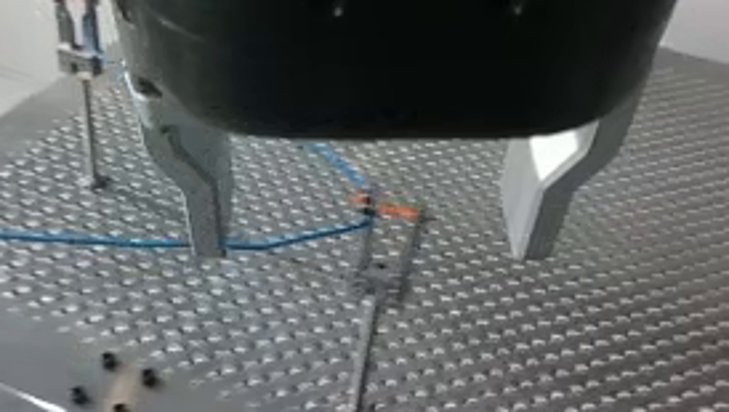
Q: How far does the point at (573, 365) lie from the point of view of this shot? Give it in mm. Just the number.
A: 560
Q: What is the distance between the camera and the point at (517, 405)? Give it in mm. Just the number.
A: 529
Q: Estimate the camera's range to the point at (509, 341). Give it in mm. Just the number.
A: 570
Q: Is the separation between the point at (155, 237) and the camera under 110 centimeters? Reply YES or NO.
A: YES
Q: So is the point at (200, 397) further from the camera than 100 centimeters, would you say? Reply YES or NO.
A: NO
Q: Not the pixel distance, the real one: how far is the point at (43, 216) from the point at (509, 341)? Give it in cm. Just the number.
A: 36.3
